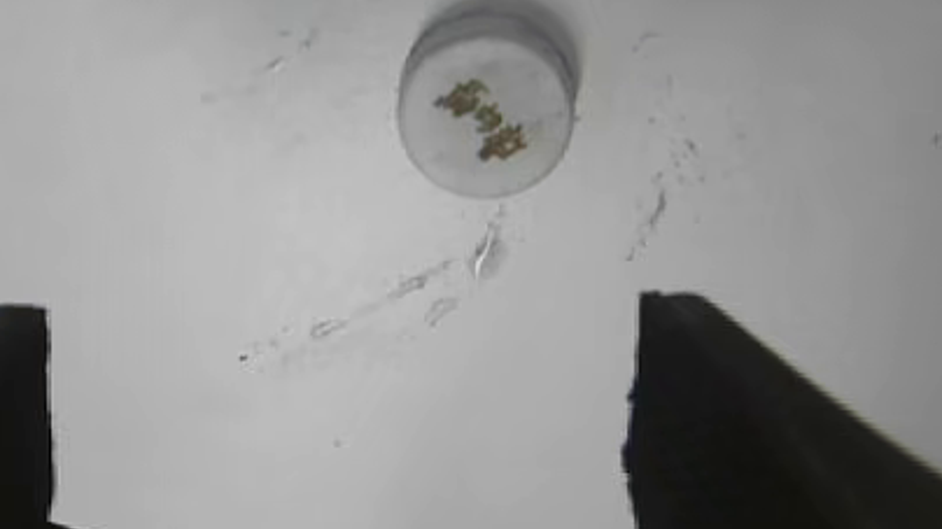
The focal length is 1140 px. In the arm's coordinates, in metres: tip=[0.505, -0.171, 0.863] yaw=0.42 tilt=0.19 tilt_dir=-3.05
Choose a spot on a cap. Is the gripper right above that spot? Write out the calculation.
Cap: at (488, 106)
Going straight down, the gripper lands at: (413, 146)
Error right in the image ~ 0.011 m
Error up in the image ~ 0.008 m
Image right, in the arm's axes = (cos(yaw), sin(yaw)) = (cos(0.42), sin(0.42)) = (0.913, 0.408)
Image up, in the arm's axes = (-sin(yaw), cos(yaw)) = (-0.408, 0.913)
Move = error right * image right + error up * image up = 0.011 * (0.913, 0.408) + 0.008 * (-0.408, 0.913) = (0.007, 0.012) m
New position = tip + move = (0.505, -0.171) + (0.007, 0.012) = (0.512, -0.159) m
Length of the move = sqrt(0.007**2 + 0.012**2) = 0.014 m
Lined up (within 0.02 m)? 0.014 < 0.02, so yes
